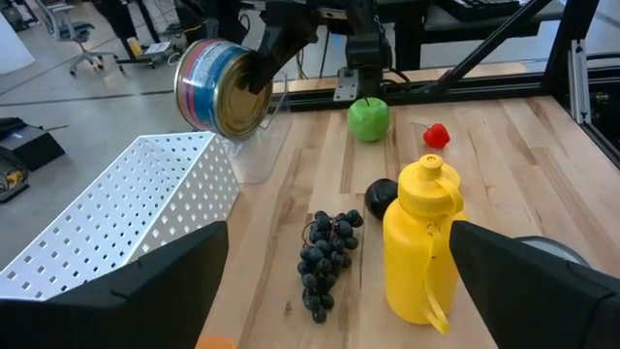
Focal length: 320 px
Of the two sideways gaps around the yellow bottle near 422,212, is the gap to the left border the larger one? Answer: yes
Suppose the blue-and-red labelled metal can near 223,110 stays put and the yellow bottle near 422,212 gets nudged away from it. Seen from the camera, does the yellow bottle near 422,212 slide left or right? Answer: right
